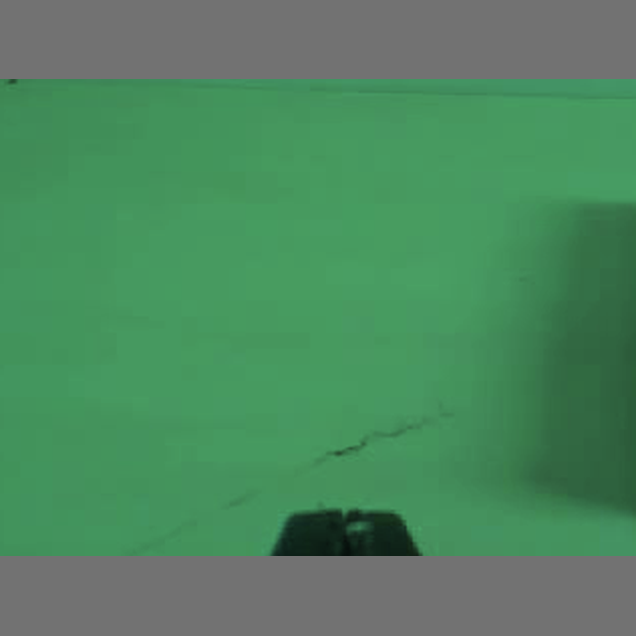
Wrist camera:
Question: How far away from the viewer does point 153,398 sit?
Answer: About 41.2 centimeters.

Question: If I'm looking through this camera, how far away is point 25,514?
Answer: About 35.9 centimeters.

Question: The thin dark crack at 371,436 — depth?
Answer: About 39.3 centimeters.

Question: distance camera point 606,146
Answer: About 60.9 centimeters.

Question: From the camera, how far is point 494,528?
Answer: About 35.3 centimeters.

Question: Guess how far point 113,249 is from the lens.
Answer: About 50.7 centimeters.

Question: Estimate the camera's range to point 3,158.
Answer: About 58.8 centimeters.

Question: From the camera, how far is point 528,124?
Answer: About 63.6 centimeters.

